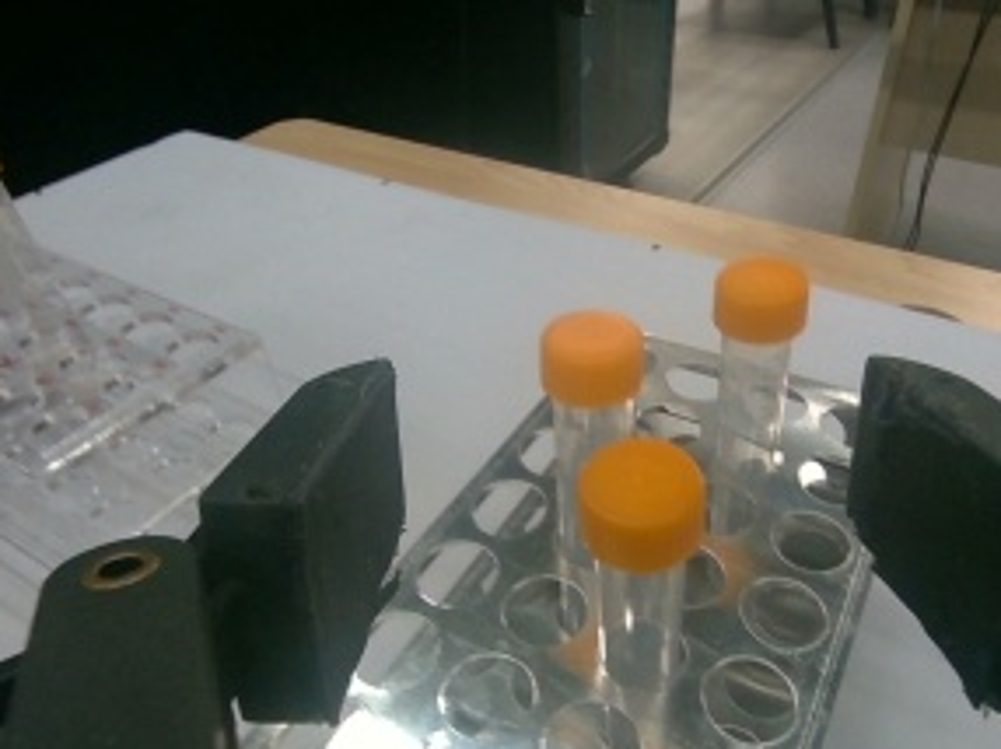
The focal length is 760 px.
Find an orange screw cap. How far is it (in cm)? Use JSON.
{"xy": [761, 288], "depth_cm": 16.8}
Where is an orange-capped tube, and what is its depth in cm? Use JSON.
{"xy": [642, 495], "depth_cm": 12.0}
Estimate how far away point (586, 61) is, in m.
1.573
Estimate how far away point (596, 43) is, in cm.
159.8
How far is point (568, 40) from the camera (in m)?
1.470
